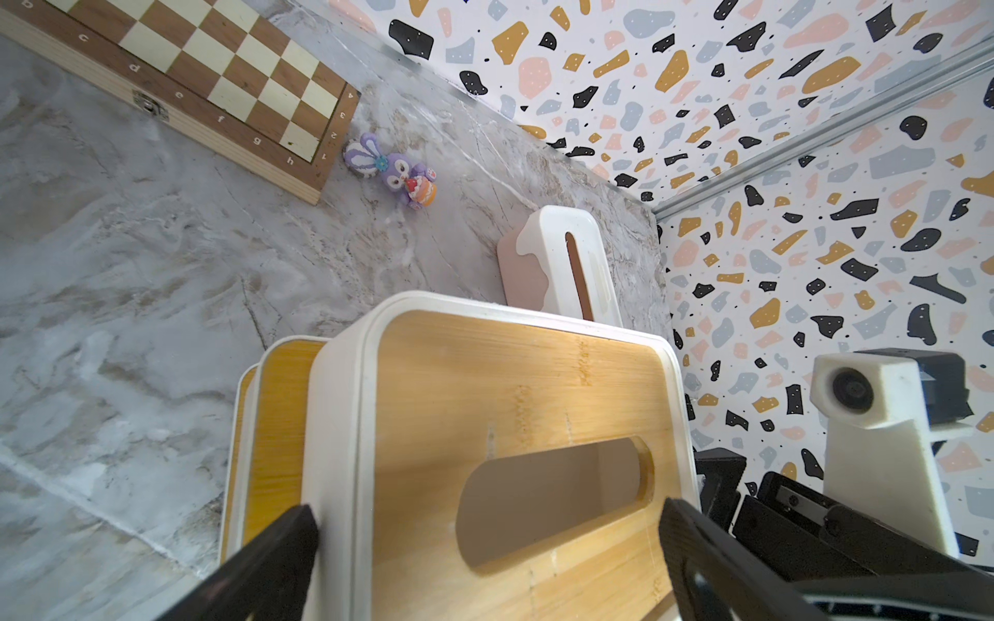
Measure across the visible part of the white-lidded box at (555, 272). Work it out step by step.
Real size ~ 14.4 cm
Edges: (503, 285), (606, 260)
Apparent size = sqrt((606 - 503)**2 + (285 - 260)**2) = 106 px
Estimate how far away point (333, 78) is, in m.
0.337
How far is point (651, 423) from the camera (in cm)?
15.5
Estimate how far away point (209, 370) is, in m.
0.261
